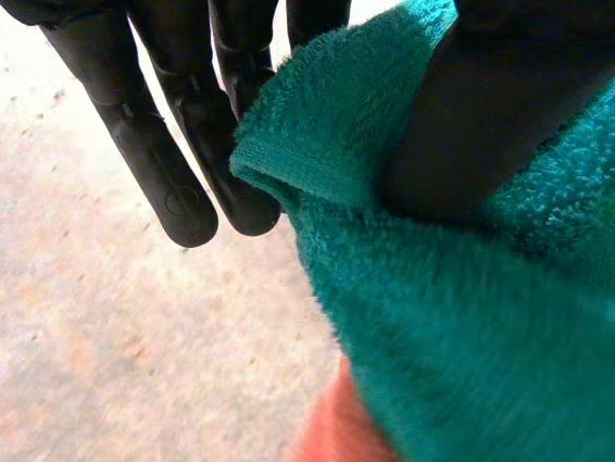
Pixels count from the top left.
Operator: Estimate how far from the lens the spot at (86, 184) is.
(a) 11.9 cm (b) 56.3 cm (c) 122.6 cm (d) 25.9 cm
Robot: (b)
Operator: If you stretched a string from the spot at (86, 184) straight to the spot at (38, 433), how long would it be?
(a) 13.9 cm (b) 30.4 cm (c) 20.5 cm
Robot: (b)
Operator: Depth estimate for the spot at (38, 433), please.
(a) 46.5 cm (b) 90.3 cm
Robot: (a)
